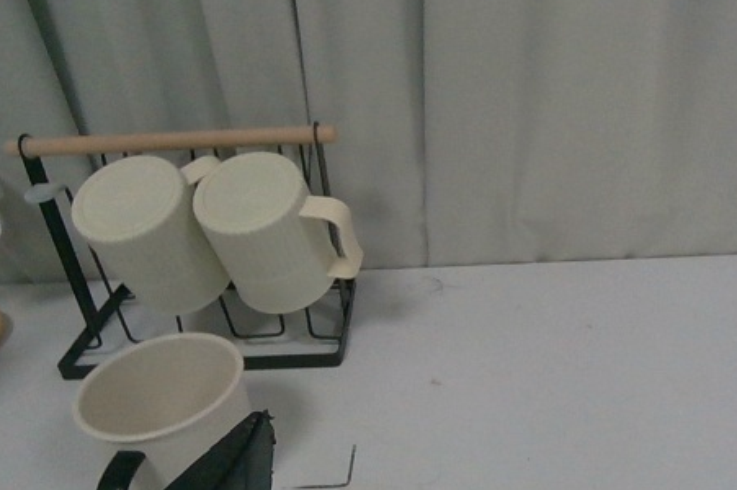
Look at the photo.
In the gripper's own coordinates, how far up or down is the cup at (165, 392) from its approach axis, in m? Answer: It's 0.214 metres down in the gripper's frame.
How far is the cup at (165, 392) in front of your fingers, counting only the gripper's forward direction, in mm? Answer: 252 millimetres along the approach axis.
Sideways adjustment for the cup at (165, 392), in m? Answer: From here, 0.201 metres to the left.
